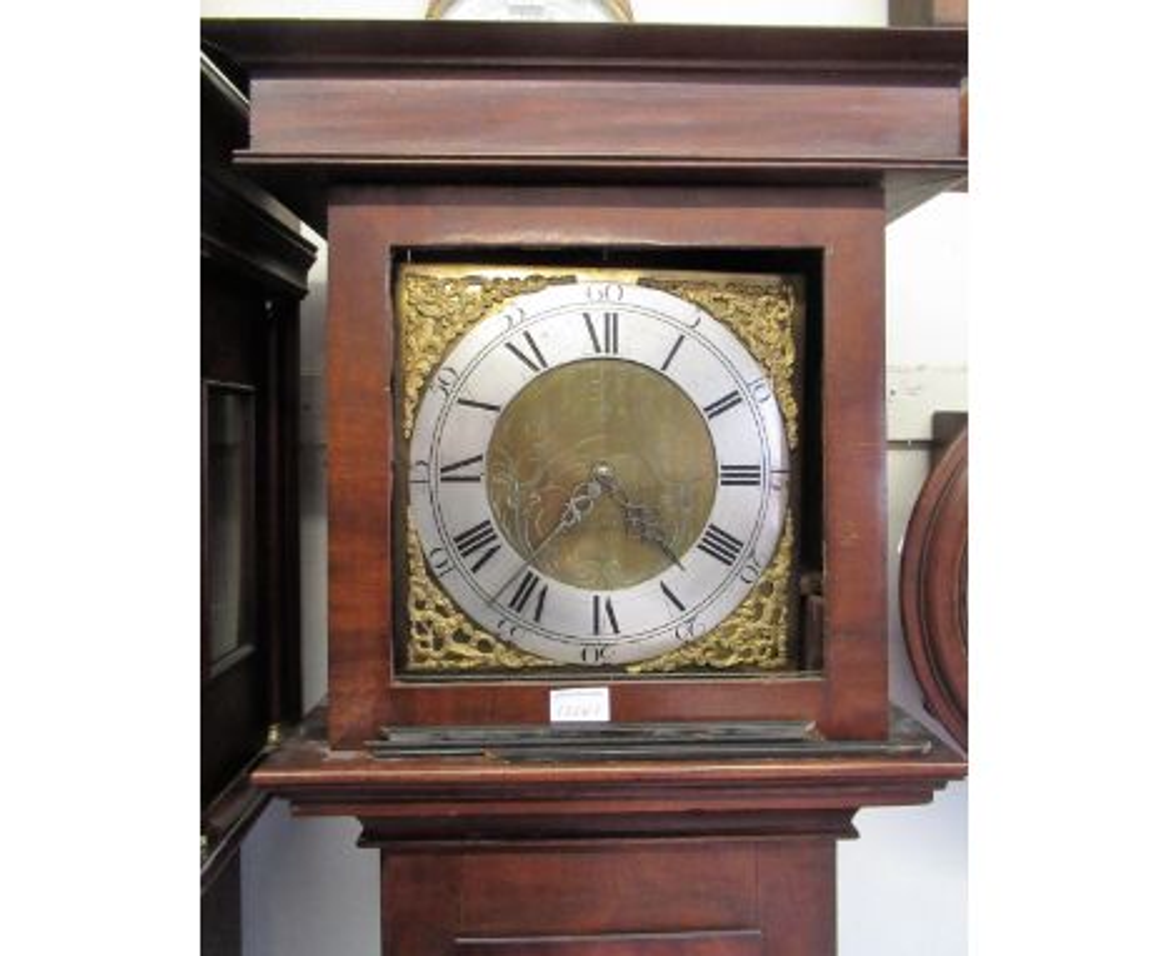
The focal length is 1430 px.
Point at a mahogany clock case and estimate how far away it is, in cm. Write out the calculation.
Location: (609, 241)
Endpoints: (334, 436), (879, 431)
Size in the image = sqrt((879 - 334)^2 + (436 - 431)^2) = 545 px
True size ≈ 39.0 cm
Depth = focal length * true size / size in the image = 1430 * 39.0 / 545 = 102.3 cm
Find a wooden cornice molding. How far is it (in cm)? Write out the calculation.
Location: (594, 103)
Endpoints: (211, 51), (954, 111)
Size in the image = sqrt((954 - 211)^2 + (111 - 51)^2) = 745 px
True size ≈ 51.5 cm
Depth = focal length * true size / size in the image = 1430 * 51.5 / 745 = 98.9 cm
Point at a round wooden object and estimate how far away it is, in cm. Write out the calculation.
Location: (939, 589)
Endpoints: (957, 742), (964, 429)
Size in the image = sqrt((964 - 957)^2 + (742 - 429)^2) = 313 px
True size ≈ 27.8 cm
Depth = focal length * true size / size in the image = 1430 * 27.8 / 313 = 127.0 cm
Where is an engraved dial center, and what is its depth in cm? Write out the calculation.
Location: (609, 454)
Endpoints: (509, 404), (696, 539)
Size in the image = sqrt((696 - 509)^2 + (539 - 404)^2) = 231 px
True size ≈ 17.0 cm
Depth = focal length * true size / size in the image = 1430 * 17.0 / 231 = 105.2 cm
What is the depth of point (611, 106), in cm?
99.3
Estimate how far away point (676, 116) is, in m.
0.99
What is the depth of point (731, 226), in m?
1.02
